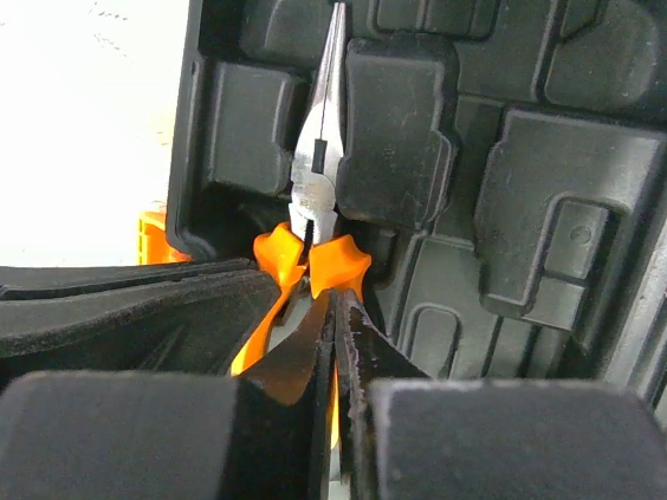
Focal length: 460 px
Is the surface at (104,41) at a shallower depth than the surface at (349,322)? nope
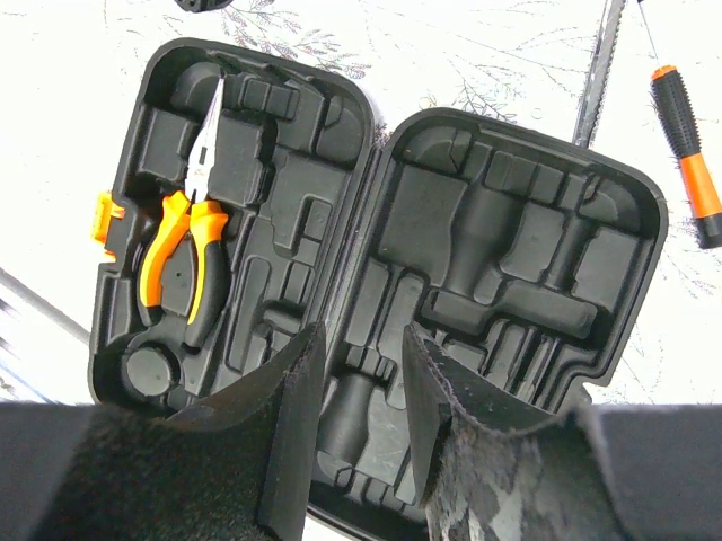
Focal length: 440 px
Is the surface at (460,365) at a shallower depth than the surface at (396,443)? yep
